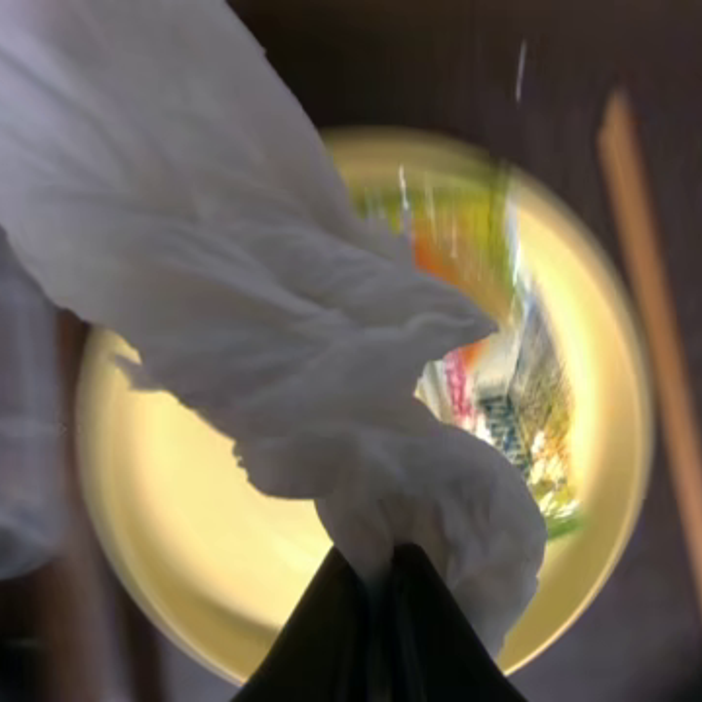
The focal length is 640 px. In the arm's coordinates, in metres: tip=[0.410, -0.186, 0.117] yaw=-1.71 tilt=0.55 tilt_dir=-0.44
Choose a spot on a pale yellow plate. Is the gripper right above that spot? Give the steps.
Pale yellow plate: at (215, 546)
Where the gripper would land: (299, 471)
Error right in the picture ≈ -0.028 m
Error up in the picture ≈ -0.024 m
Picture right, in the arm's axes = (cos(yaw), sin(yaw)) = (cos(-1.71), sin(-1.71)) = (-0.139, -0.990)
Picture up, in the arm's axes = (-sin(yaw), cos(yaw)) = (0.990, -0.139)
Move = error right × picture right + error up × picture up = -0.028 × (-0.139, -0.990) + (-0.024) × (0.990, -0.139) = (-0.020, 0.031) m
Target = tip + move = (0.410, -0.186) + (-0.020, 0.031) = (0.390, -0.155) m
Distance to move = √((-0.020)² + 0.031²) = 0.037 m
Lined up (within 0.02 m)? 0.037 ≥ 0.02, so no
